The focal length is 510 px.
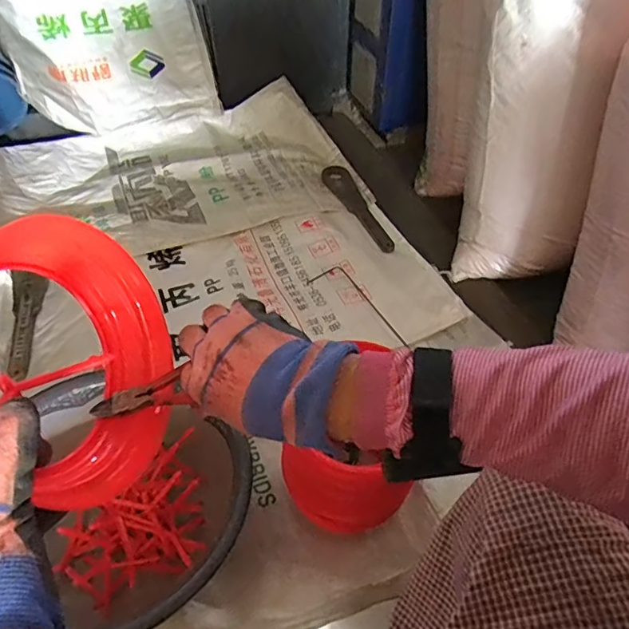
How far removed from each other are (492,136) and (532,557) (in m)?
0.766

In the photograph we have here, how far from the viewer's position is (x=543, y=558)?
0.417 meters

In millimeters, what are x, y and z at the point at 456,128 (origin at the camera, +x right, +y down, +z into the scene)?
(332, -436, 1189)

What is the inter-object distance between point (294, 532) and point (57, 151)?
1.159m

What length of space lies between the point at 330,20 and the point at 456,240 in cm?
78.1

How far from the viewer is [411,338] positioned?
0.949m

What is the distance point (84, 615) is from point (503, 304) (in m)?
0.854

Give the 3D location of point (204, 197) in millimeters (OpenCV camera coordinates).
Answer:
(-268, -286, 1243)

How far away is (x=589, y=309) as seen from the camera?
0.817 meters

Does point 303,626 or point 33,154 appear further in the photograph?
point 33,154

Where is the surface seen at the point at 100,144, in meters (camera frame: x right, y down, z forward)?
(-0.578, -0.457, 1.370)

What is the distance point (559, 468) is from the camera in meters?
0.278

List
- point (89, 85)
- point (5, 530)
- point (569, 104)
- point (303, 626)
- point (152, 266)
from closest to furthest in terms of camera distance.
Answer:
point (5, 530)
point (303, 626)
point (569, 104)
point (152, 266)
point (89, 85)

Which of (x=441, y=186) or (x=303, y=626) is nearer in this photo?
(x=303, y=626)

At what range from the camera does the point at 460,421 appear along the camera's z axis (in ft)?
0.978

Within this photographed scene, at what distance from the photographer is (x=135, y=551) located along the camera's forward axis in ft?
2.206

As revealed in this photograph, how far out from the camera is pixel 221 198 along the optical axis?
1.233m

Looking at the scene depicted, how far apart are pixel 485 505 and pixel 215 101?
132.1 centimetres

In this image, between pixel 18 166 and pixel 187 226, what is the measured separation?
496 millimetres

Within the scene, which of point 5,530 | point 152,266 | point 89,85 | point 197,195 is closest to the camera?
point 5,530

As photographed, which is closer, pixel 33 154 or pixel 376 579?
pixel 376 579

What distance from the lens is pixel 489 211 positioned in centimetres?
101.5

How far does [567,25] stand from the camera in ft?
2.591
